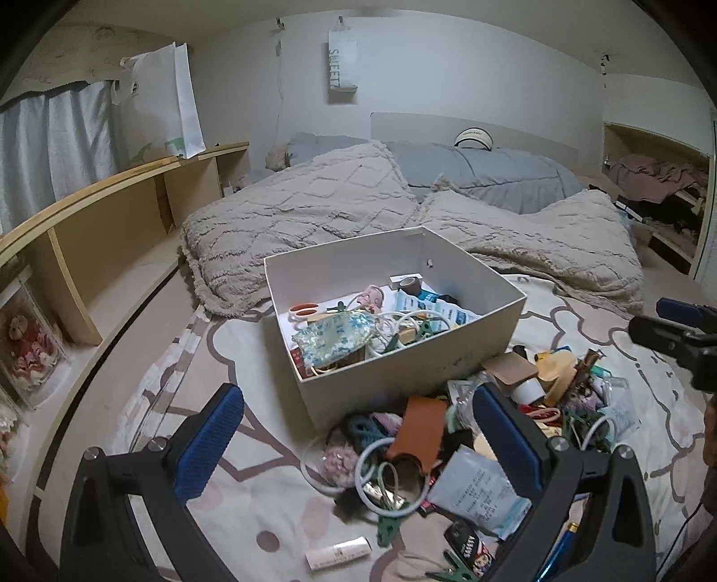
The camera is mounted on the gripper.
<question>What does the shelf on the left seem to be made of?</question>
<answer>Wood</answer>
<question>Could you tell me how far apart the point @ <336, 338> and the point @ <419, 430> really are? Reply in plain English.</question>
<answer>The actual distance between the point @ <336, 338> and the point @ <419, 430> is close to 15.0cm.</answer>
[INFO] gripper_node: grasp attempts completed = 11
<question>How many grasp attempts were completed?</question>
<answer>The log shows 11 grasp attempts completed.</answer>
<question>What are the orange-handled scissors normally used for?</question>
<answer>Cutting things</answer>
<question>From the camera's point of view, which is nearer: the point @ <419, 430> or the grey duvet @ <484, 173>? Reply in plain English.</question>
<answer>Comparing the point @ <419, 430> and the grey duvet @ <484, 173>, the smaller distance from the camera belongs to the point @ <419, 430>.</answer>
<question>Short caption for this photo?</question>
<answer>Sorting clutter on a bed</answer>
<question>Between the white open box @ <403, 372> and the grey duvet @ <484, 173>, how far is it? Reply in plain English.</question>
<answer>The estimated distance from the white open box @ <403, 372> to the grey duvet @ <484, 173> is 85.3cm.</answer>
